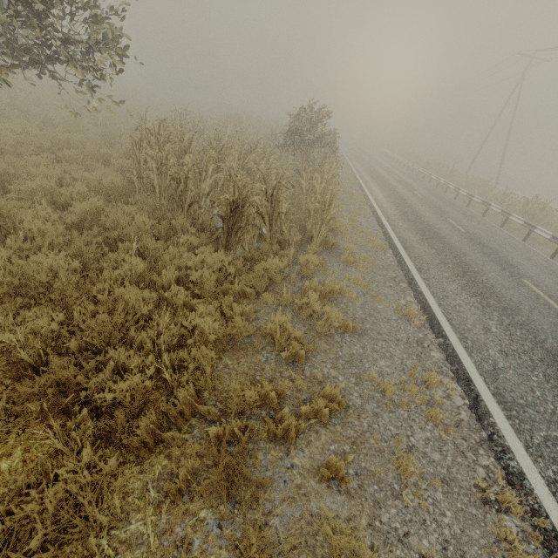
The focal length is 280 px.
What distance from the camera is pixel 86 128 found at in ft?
43.0

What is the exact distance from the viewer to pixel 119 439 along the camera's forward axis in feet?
8.86

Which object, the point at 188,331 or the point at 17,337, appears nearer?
the point at 17,337

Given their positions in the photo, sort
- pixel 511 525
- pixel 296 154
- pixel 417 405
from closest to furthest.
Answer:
pixel 511 525 → pixel 417 405 → pixel 296 154

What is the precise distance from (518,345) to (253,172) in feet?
28.5

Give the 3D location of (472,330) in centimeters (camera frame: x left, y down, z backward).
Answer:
(-375, 100, -540)

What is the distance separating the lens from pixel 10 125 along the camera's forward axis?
994 cm

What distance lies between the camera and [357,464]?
117 inches

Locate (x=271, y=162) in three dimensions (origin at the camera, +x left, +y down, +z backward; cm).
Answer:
(30, -478, -1145)

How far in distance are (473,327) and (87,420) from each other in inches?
250

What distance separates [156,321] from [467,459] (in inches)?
167

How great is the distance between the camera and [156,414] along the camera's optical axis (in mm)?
3145

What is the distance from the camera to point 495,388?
4191 millimetres

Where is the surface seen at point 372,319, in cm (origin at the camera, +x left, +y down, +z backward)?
(-179, 77, -532)

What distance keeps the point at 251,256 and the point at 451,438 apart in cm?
466

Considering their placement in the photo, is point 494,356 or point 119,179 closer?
point 494,356

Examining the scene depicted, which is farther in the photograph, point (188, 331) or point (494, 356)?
point (494, 356)

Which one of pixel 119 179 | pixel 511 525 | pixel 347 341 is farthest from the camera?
pixel 119 179

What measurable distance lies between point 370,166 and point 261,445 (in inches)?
1077
